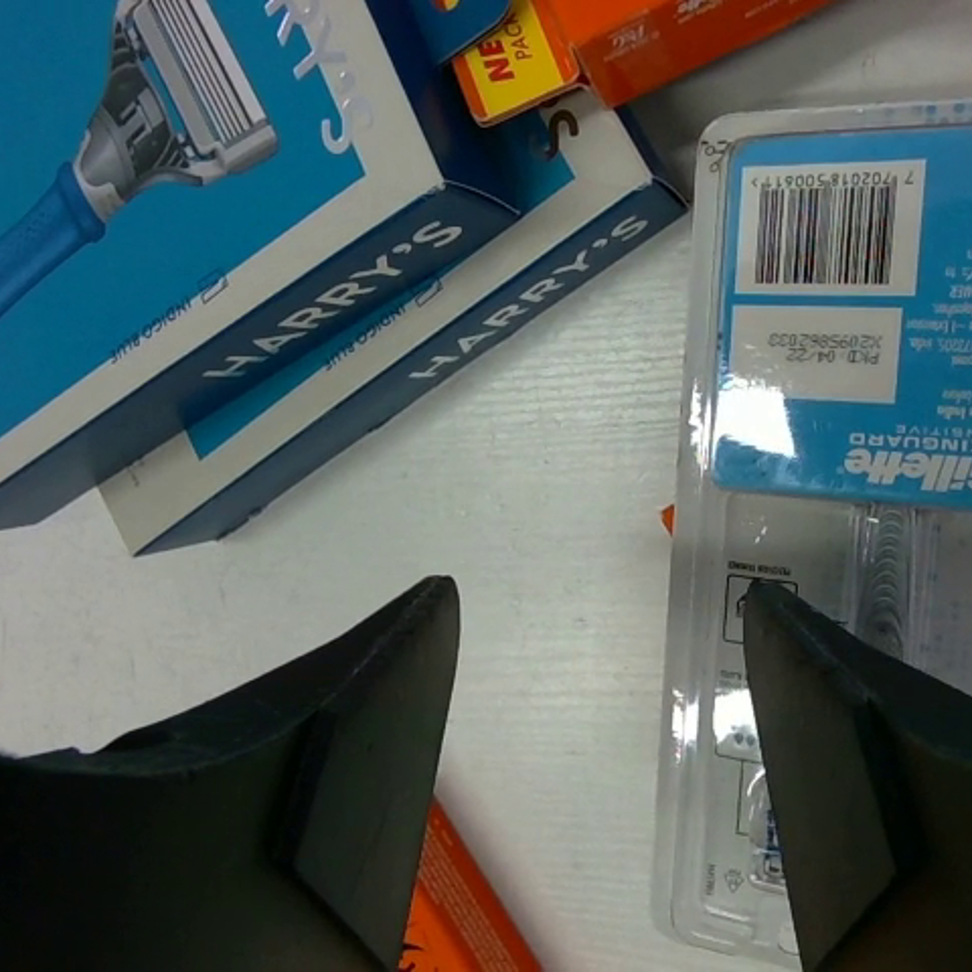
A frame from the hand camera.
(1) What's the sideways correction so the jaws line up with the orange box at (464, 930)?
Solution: left: 4 centimeters
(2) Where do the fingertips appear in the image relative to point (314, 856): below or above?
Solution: above
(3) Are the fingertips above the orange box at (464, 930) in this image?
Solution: yes
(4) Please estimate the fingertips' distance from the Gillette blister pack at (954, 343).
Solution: roughly 8 centimeters
